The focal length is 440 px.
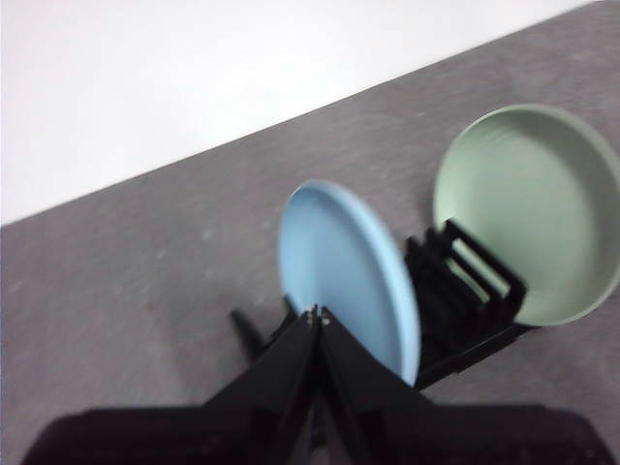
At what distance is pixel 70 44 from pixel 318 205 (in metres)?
0.440

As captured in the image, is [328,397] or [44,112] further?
[44,112]

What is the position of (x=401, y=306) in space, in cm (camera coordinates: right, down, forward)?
(5.4, 4.7, 28.1)

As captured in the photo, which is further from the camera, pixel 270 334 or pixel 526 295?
pixel 270 334

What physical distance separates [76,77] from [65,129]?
0.258 ft

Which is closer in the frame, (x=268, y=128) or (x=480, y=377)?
(x=480, y=377)

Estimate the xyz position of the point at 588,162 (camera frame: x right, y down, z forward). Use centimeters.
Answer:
(23.0, -6.0, 37.6)

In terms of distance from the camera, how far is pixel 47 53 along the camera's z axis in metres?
0.577

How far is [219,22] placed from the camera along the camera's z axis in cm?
63.7

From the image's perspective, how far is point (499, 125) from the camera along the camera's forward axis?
432 mm

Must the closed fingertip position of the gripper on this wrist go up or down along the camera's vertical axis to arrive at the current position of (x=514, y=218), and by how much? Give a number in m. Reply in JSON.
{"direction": "up", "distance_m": 0.041}

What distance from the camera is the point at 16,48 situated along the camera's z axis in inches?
22.06

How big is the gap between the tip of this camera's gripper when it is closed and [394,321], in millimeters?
194

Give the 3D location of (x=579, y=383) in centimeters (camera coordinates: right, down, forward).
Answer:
(23.2, 13.3, 39.0)

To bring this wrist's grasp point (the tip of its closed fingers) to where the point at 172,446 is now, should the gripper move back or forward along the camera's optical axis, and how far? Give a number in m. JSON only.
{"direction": "back", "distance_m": 0.080}

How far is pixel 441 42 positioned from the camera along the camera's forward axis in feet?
2.659

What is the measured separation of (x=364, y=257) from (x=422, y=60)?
601 millimetres

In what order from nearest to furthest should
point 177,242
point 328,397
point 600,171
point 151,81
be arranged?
point 328,397 → point 600,171 → point 177,242 → point 151,81

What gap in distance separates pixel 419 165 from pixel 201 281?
1.117ft

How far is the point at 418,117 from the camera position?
27.91 inches

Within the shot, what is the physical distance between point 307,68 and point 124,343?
0.507 m

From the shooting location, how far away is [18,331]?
52.4 cm

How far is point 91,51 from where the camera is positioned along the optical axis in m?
0.595

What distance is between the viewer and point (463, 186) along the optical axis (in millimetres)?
476

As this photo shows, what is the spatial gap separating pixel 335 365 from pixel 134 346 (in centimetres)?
45.3

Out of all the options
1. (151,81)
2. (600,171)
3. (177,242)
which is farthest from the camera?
(151,81)

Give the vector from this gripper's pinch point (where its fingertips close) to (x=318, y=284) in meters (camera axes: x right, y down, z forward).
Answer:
(0.001, 0.023, 0.298)
